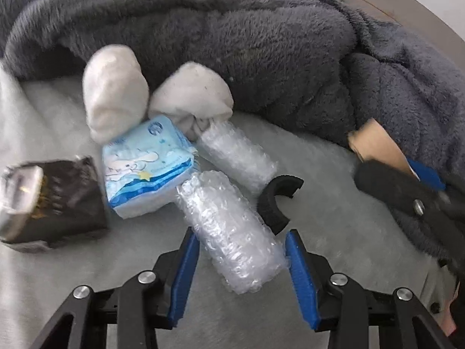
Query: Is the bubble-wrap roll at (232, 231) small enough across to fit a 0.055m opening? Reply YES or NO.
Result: YES
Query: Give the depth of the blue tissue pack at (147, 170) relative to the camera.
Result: Looks like 12.6cm.
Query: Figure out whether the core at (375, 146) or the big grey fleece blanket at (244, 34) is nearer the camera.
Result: It looks like the core is nearer.
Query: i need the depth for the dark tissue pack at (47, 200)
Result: Maybe 8.8cm.
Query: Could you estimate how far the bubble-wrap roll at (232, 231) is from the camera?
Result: The bubble-wrap roll at (232, 231) sits about 10.2cm away.
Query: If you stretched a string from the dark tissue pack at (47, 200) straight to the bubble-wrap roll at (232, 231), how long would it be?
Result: Straight line: 9.7cm.
